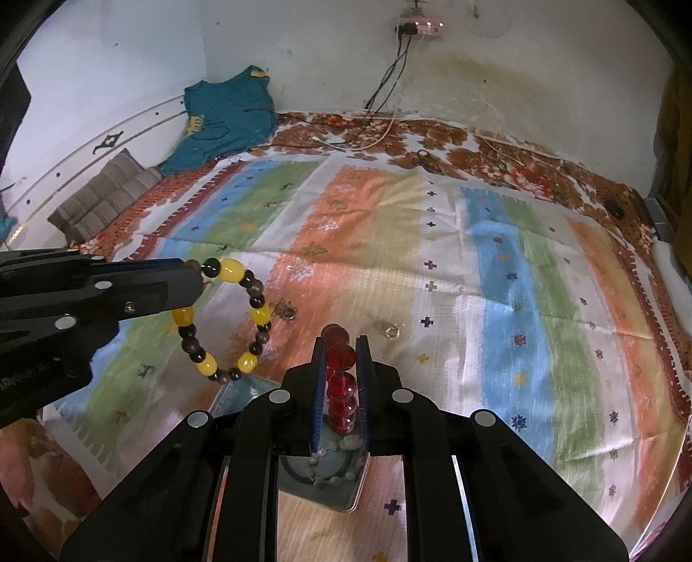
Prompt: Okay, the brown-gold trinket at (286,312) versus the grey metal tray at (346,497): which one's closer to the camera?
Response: The grey metal tray sits closer.

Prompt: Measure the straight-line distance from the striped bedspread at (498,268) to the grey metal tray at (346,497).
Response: Around 40.2 cm, point to point.

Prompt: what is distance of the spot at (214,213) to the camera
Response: Somewhere near 51.9 cm.

